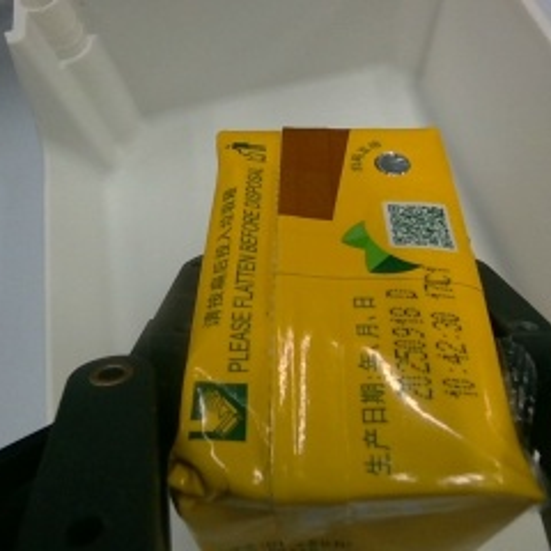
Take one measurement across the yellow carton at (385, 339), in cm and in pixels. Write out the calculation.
True size ≈ 4.4 cm
Edges: (191, 339), (492, 339)
Size in pixels = 492 − 191 = 301 px
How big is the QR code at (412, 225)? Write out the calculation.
True size ≈ 1.0 cm
Edges: (388, 224), (450, 227)
Size in pixels = √((450 − 388)² + (227 − 224)²) = 62 px
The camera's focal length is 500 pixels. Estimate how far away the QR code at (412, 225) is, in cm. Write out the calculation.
Depth = focal length × true size ÷ size in pixels = 500 × 1.0 ÷ 62 = 8.1 cm
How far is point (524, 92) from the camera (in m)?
0.19
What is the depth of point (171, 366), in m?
0.08
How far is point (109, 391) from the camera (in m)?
0.07
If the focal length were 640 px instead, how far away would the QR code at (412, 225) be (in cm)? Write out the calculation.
Depth = focal length × true size ÷ size in pixels = 640 × 1.0 ÷ 62 = 10.3 cm
